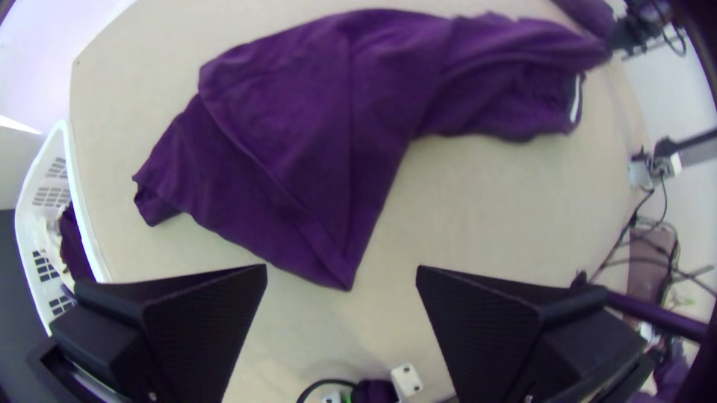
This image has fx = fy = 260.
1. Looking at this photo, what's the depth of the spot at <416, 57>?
The spot at <416, 57> sits about 18.2 cm away.
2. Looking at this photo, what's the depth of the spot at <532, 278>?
The spot at <532, 278> sits about 25.5 cm away.
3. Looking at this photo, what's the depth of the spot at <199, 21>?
The spot at <199, 21> sits about 22.6 cm away.
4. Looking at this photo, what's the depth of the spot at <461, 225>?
The spot at <461, 225> sits about 24.7 cm away.
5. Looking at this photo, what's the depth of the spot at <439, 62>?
The spot at <439, 62> sits about 18.6 cm away.
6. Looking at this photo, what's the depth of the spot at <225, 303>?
The spot at <225, 303> sits about 7.4 cm away.
